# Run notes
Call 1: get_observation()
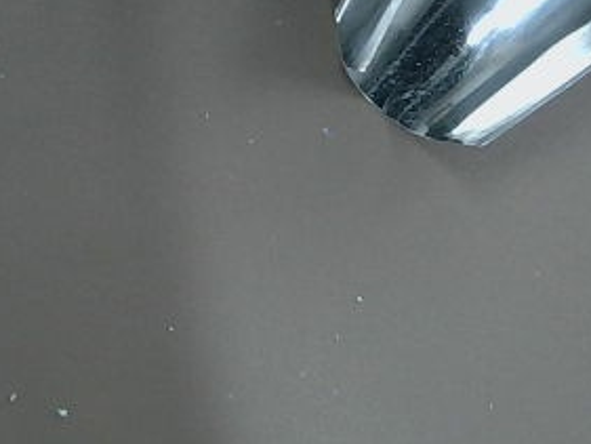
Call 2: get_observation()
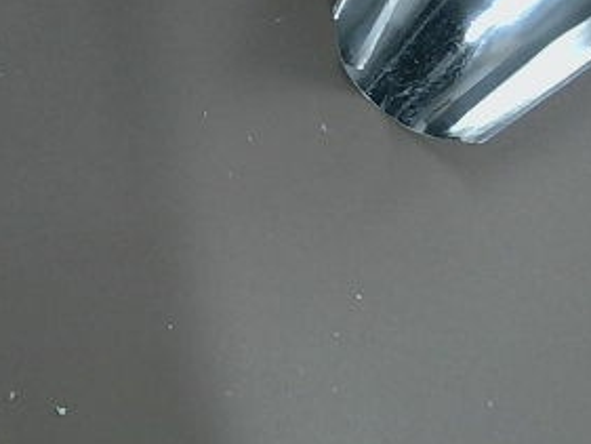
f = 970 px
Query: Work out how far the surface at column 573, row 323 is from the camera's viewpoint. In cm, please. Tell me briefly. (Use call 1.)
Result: It's roughly 36.8 cm from the lens.
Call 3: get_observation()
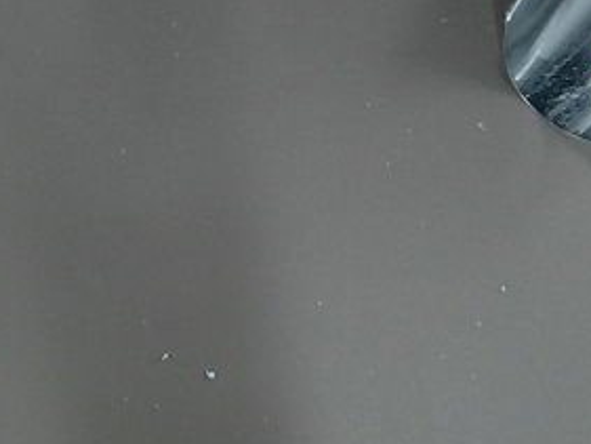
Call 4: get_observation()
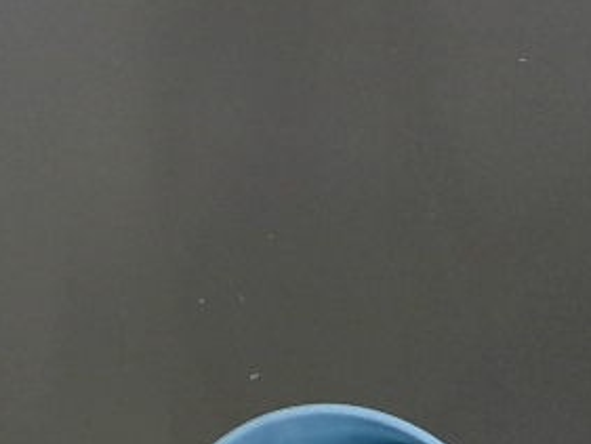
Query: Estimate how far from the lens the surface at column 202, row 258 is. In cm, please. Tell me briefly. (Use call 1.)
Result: I'd say 36.5 cm.
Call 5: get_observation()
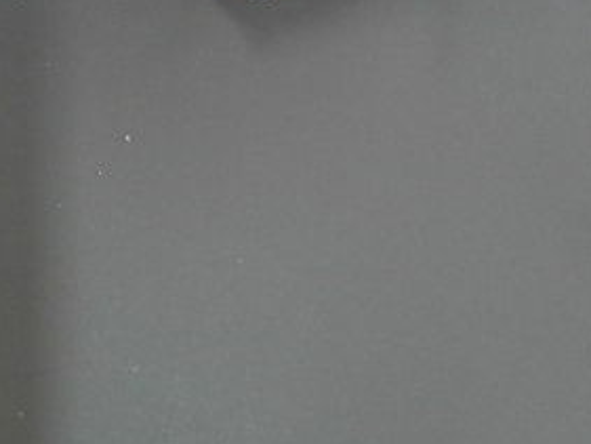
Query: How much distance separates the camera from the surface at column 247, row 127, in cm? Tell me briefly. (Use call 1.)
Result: Roughly 36.1 cm.
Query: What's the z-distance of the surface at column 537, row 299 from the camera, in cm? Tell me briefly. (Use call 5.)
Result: The surface at column 537, row 299 sits about 37.9 cm away.
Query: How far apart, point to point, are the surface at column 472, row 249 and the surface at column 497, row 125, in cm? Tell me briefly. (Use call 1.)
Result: Roughly 4.9 cm.
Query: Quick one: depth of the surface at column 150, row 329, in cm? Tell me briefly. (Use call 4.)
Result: Roughly 30.0 cm.
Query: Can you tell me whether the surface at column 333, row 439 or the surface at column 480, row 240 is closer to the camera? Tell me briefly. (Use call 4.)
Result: I'd say the surface at column 333, row 439.
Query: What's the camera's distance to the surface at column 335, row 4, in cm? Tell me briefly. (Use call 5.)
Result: Roughly 35.3 cm from the viewpoint.
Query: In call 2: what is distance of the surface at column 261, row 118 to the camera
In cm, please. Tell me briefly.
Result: The camera is 36.0 cm from the surface at column 261, row 118.
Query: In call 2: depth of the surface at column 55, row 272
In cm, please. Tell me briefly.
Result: Approximately 36.5 cm.
